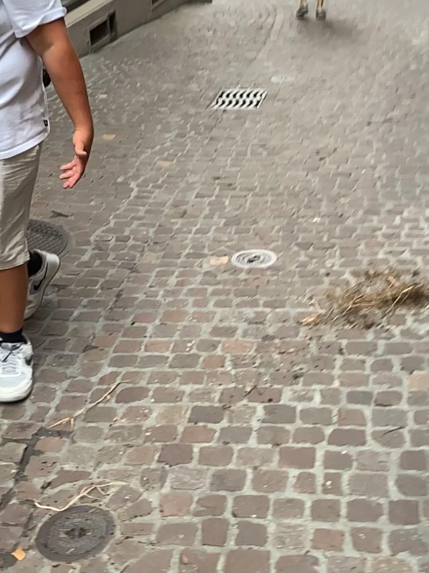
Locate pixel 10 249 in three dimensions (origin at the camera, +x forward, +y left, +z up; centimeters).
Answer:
(281, 68, 13)

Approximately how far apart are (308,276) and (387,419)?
1042 mm

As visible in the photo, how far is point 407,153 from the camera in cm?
471

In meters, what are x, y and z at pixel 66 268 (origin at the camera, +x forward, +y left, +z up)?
(3.72, 0.66, 0.08)

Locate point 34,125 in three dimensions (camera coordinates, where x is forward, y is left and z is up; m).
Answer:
(2.56, 0.55, 0.49)

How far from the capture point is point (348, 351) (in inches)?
112

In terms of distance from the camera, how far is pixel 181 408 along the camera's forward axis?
2650 millimetres

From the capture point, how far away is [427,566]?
1.95 metres

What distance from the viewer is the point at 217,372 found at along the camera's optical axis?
9.24 ft

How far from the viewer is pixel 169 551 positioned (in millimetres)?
2090

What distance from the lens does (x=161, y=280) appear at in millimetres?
3513

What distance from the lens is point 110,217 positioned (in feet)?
13.9

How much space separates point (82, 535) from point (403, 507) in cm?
83

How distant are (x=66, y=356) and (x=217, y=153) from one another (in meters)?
2.31

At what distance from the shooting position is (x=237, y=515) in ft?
7.15
